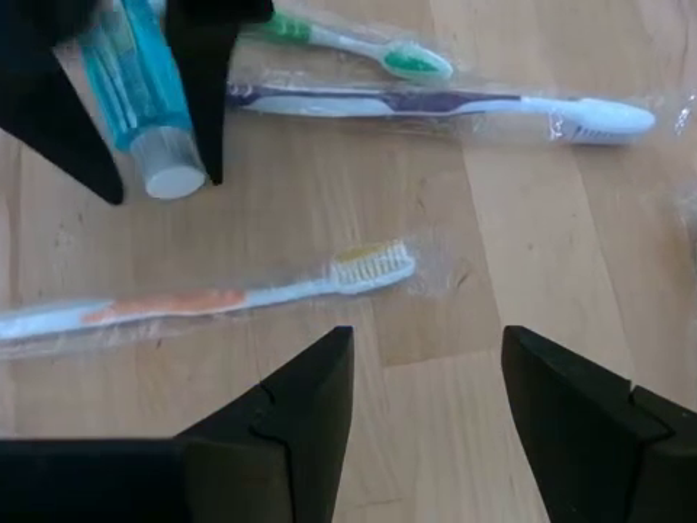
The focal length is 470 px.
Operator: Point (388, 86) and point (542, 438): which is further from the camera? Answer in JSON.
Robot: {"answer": "point (388, 86)"}
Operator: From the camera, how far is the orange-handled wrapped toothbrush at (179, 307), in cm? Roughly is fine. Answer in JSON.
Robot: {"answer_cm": 19}
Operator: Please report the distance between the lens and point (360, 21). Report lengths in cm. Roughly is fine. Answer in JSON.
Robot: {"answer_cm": 21}
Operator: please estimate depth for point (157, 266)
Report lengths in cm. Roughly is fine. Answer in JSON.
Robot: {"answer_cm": 19}
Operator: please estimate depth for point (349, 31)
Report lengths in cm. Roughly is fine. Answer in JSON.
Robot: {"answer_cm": 21}
